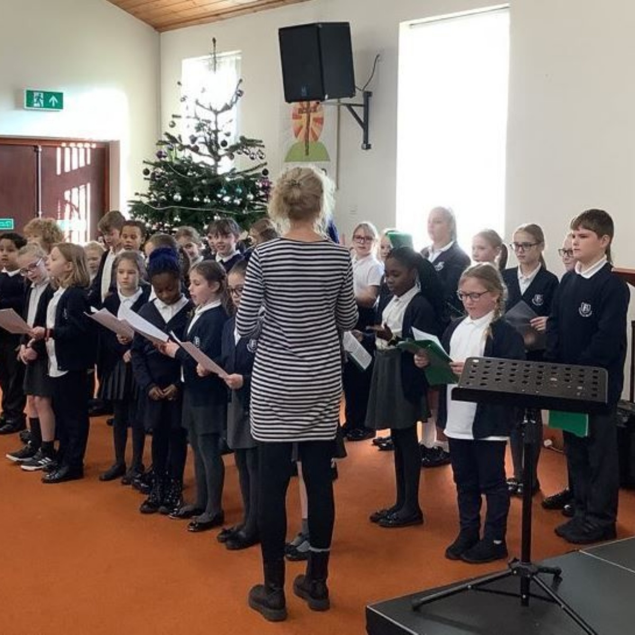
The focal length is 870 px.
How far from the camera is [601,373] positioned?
248 cm

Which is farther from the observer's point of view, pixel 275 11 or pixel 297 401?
pixel 275 11

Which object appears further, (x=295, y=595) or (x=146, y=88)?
(x=146, y=88)

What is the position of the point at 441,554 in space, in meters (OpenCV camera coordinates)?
(0.50, 0.95, 3.51)

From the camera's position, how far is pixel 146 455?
15.8 feet

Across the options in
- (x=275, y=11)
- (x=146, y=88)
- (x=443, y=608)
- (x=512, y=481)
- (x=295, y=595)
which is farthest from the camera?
(x=146, y=88)

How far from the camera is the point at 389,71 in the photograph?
675cm

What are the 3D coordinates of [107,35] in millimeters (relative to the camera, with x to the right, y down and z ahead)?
(-2195, -2947, 9148)

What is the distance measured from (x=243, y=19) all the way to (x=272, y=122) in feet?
3.58

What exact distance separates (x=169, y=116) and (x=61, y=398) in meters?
5.80

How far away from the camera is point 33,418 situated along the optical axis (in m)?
4.72

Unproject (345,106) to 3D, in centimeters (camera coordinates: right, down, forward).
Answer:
(23, -168, 695)

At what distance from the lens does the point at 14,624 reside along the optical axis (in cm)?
290

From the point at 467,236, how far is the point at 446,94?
1.09 m

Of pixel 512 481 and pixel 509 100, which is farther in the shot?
pixel 509 100

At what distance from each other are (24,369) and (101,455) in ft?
3.01

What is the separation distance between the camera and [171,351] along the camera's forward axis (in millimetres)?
3662

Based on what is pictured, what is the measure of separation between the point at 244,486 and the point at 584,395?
1.71 metres

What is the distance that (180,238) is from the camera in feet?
18.0

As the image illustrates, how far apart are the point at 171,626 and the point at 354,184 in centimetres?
481

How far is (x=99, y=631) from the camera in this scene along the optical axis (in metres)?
2.85

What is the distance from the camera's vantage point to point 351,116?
712 centimetres

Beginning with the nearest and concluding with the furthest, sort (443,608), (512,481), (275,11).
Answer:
(443,608) → (512,481) → (275,11)
